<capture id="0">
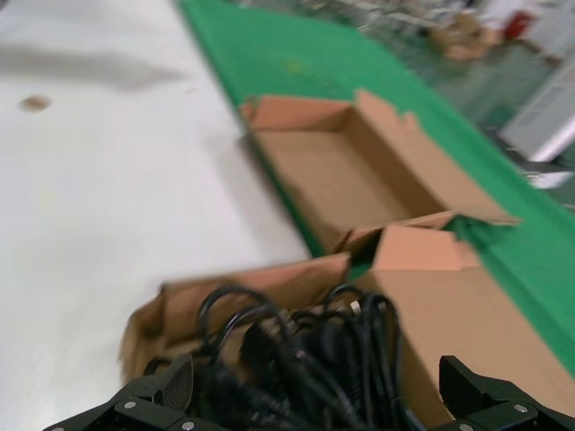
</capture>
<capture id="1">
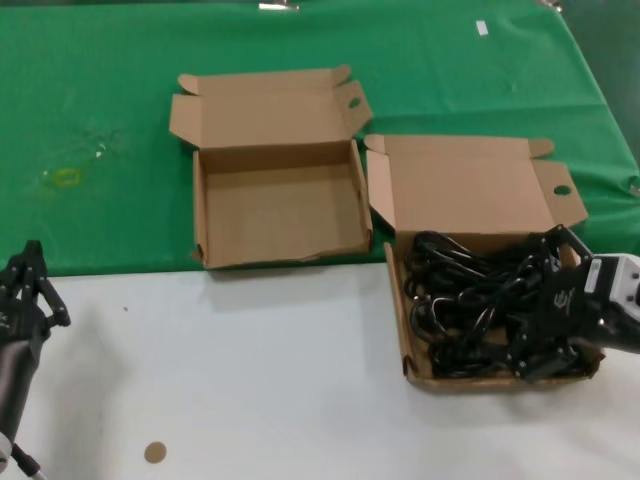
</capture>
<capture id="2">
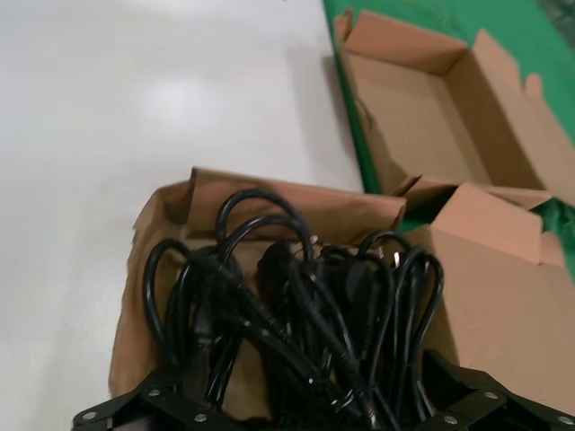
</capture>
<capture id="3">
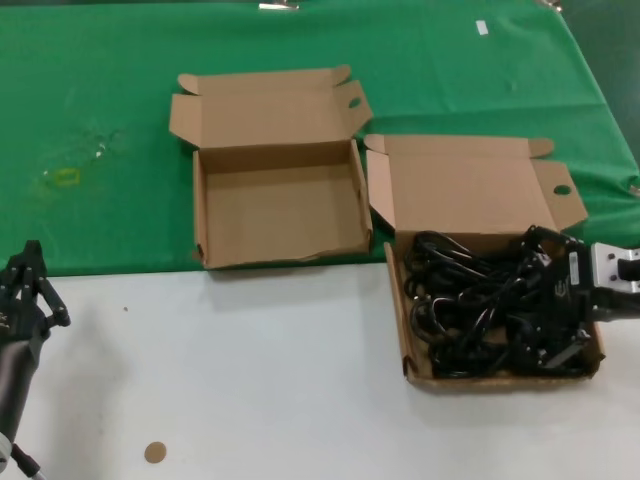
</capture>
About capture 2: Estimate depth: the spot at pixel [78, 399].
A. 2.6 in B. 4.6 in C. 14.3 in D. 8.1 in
D.
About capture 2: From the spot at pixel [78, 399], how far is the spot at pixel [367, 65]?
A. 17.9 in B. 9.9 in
A.
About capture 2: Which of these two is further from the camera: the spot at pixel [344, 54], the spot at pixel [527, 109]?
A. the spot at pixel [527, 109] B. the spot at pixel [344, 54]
A.
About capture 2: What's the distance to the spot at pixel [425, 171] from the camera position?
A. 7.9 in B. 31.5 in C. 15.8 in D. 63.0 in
C.
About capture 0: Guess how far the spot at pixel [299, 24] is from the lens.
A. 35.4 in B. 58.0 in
A.
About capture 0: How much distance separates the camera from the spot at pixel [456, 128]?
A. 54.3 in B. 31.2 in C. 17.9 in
B.
